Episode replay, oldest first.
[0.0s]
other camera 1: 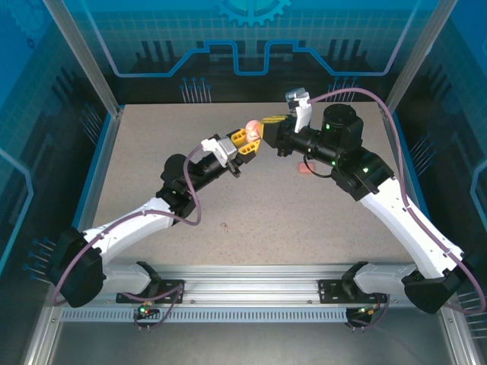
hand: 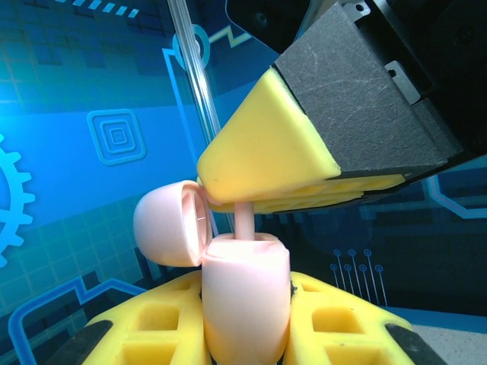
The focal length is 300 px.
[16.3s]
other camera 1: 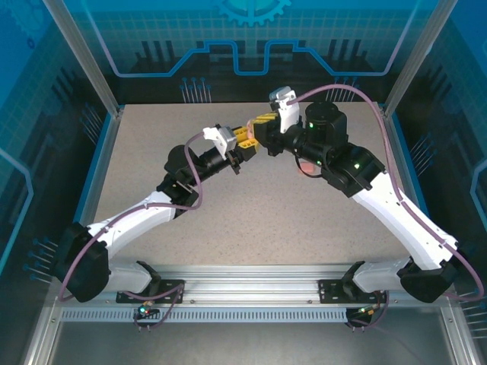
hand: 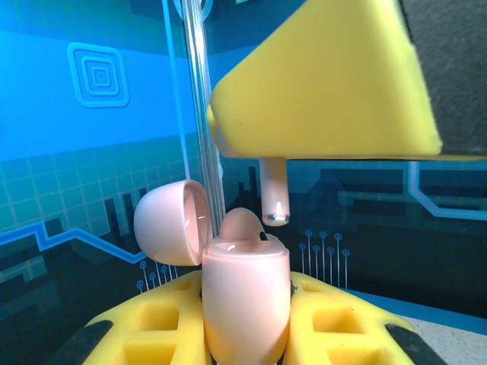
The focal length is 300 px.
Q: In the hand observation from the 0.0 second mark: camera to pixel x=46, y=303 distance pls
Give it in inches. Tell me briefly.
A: Depth: 19 inches.
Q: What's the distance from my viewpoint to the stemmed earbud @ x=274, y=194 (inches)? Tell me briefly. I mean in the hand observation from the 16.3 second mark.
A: Close to 3 inches.
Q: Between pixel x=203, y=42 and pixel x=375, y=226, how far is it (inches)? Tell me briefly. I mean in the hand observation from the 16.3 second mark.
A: Roughly 24 inches.
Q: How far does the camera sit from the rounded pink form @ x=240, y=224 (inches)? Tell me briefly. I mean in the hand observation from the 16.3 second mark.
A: Its depth is about 3 inches.
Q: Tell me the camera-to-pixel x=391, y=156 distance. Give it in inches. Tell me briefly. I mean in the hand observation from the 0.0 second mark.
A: Its depth is about 3 inches.
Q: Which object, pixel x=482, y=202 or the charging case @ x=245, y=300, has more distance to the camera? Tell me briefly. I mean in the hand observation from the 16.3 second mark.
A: Pixel x=482, y=202 lies farther out.
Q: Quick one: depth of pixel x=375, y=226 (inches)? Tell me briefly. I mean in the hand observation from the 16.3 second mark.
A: 26 inches or so.
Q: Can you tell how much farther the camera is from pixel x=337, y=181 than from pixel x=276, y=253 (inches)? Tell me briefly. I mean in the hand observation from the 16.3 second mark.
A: About 24 inches.
